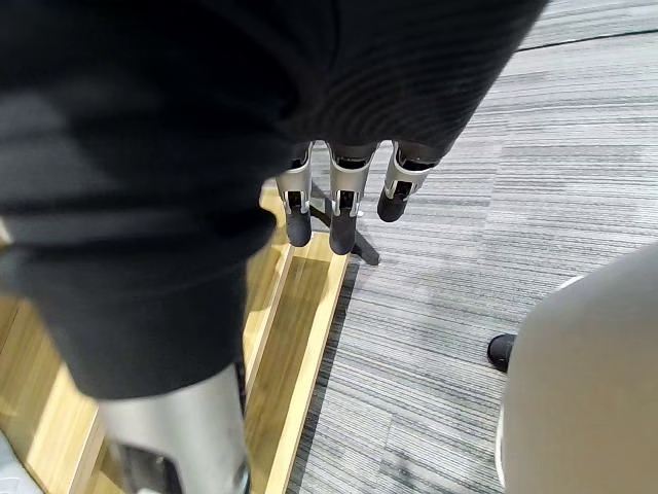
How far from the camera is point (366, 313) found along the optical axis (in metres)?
0.649

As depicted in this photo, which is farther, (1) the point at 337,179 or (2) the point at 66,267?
(1) the point at 337,179

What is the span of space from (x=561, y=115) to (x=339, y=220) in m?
0.657

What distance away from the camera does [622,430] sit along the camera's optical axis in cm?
13.0

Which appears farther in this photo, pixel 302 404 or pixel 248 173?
pixel 302 404

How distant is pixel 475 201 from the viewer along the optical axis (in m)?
0.605

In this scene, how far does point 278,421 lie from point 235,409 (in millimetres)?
557

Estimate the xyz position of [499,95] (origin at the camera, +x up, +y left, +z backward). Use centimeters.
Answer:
(33.9, -37.2, -64.4)

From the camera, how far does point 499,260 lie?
1.822ft

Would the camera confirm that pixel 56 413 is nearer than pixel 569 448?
No

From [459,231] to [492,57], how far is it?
1.967 ft

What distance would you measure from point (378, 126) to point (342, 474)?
0.668 m

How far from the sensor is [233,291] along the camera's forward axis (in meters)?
0.061

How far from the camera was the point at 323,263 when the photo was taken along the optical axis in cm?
60.1

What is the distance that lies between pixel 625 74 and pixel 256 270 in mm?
732

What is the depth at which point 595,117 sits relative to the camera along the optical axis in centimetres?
54.6

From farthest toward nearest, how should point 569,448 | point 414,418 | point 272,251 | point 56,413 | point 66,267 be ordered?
point 414,418, point 272,251, point 56,413, point 569,448, point 66,267

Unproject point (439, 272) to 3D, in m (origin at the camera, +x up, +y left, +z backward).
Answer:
(-0.026, -0.231, -0.600)

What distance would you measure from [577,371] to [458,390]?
42.3 cm

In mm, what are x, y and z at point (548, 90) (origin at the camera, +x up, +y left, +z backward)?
(327, -443, -598)

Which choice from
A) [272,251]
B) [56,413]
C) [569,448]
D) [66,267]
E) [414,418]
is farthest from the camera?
[414,418]

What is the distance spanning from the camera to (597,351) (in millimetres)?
146

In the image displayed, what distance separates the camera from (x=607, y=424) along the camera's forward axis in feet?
0.447
